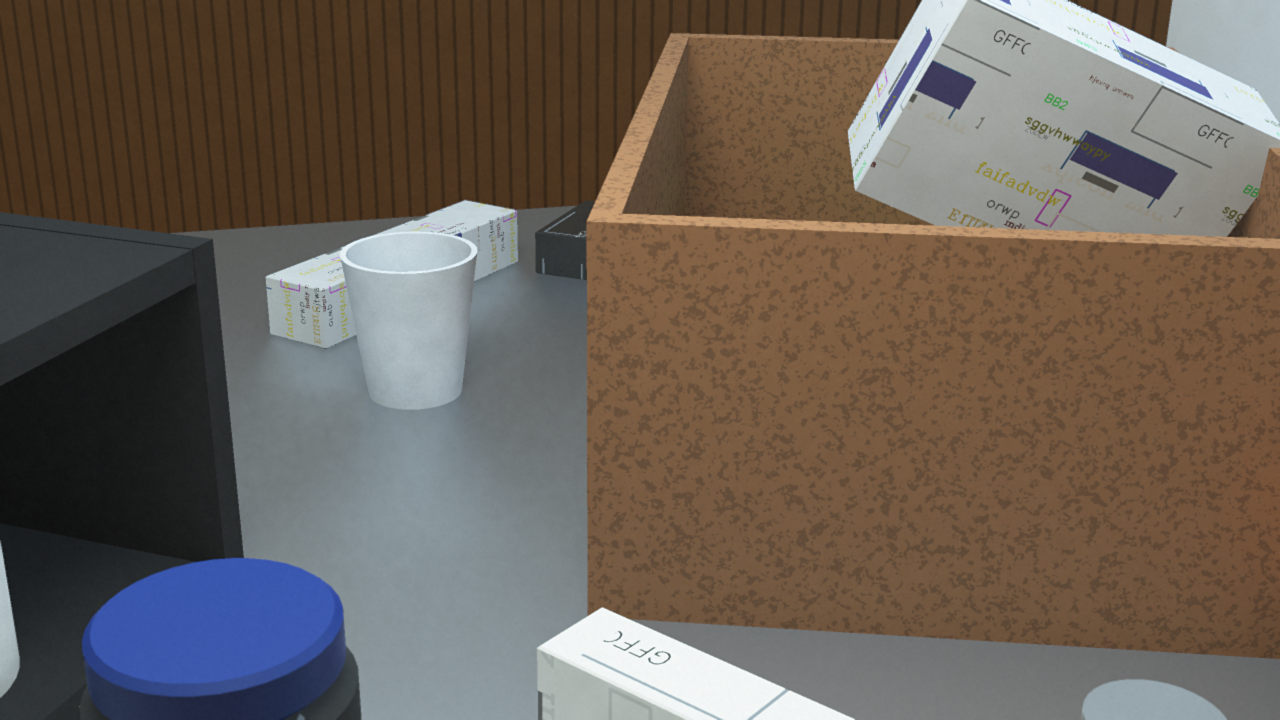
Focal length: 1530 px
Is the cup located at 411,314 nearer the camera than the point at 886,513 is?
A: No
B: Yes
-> A
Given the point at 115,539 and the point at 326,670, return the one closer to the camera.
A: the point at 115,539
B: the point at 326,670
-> B
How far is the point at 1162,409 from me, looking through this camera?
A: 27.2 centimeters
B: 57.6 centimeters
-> B
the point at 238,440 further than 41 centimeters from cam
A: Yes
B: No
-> A
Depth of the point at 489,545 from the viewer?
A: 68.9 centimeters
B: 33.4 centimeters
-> A
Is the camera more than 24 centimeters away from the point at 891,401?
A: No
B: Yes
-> B
